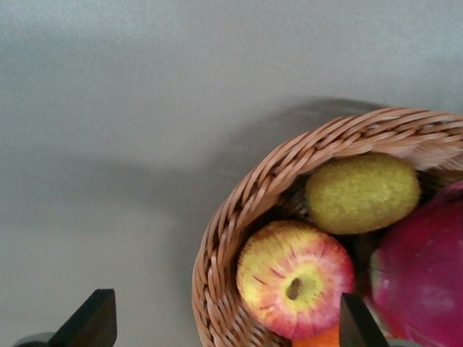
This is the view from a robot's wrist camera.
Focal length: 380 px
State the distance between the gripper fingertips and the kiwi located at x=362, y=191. 0.099 metres
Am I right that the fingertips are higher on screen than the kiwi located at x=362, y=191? no
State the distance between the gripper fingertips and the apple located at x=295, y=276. 0.068 metres
